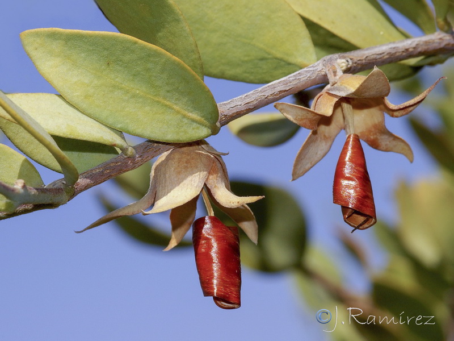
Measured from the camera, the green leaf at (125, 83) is 106 millimetres away.
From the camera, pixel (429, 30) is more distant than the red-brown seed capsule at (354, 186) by 38 millimetres.
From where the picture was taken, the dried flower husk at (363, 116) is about 124 millimetres away.
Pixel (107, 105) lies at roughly 107 millimetres from the camera.
